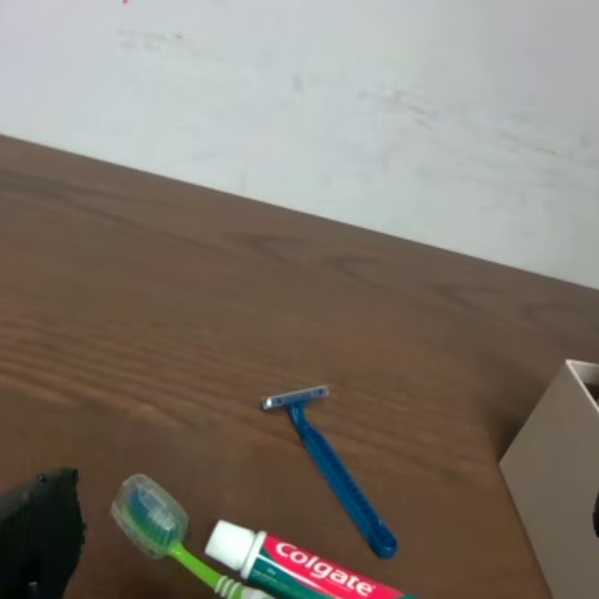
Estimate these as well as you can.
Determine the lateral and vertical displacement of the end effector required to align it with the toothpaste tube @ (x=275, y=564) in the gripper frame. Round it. Left: 2 centimeters; down: 14 centimeters
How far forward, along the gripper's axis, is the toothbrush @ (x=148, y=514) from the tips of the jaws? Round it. 11 centimeters
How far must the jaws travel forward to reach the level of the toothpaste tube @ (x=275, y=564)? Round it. 9 centimeters
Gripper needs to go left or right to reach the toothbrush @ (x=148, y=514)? Left
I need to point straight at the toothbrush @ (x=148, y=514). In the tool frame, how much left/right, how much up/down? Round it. Left: 8 centimeters; down: 12 centimeters
